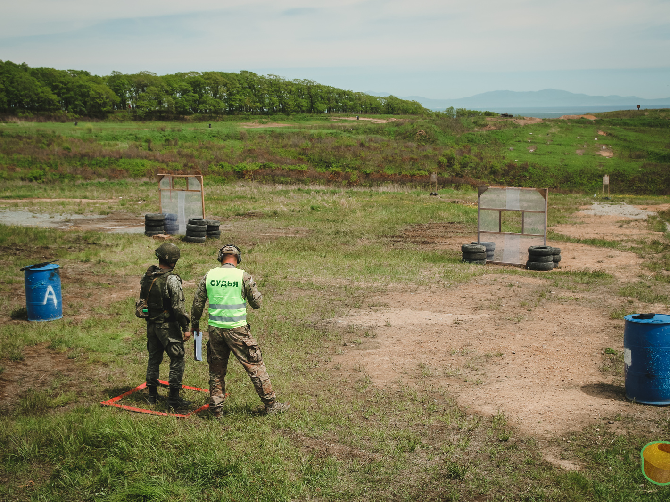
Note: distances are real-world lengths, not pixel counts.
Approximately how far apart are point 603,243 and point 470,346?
14.5 metres

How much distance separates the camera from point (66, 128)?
63795 millimetres

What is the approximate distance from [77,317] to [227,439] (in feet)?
22.0

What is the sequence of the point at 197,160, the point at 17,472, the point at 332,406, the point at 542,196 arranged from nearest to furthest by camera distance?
1. the point at 17,472
2. the point at 332,406
3. the point at 542,196
4. the point at 197,160

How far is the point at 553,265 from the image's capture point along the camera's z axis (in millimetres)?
17080

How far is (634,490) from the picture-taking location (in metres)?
5.16

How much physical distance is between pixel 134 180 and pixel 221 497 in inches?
1606

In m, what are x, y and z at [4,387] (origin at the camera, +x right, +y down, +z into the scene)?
(-4.89, 2.03, 7.62)

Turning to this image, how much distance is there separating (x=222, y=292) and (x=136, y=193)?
31.5 m

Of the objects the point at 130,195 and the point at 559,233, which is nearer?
the point at 559,233

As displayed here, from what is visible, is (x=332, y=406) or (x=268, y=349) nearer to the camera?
(x=332, y=406)

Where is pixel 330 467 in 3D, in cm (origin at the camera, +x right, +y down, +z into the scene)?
(-5, 232, 558)

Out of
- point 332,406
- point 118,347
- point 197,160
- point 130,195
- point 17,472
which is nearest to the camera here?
point 17,472

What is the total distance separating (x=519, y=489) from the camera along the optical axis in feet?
17.2

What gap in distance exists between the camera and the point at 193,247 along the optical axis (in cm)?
1884

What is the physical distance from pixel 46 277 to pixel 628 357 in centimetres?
1050

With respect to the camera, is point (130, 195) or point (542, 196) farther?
point (130, 195)

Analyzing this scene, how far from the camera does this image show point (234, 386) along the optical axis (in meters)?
7.72

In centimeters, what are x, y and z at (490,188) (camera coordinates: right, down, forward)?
(527, -214, 1784)

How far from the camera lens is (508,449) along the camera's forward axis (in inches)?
238

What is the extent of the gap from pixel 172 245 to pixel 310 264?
10.1m

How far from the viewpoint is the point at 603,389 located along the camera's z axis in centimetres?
781

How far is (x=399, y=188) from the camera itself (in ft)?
142
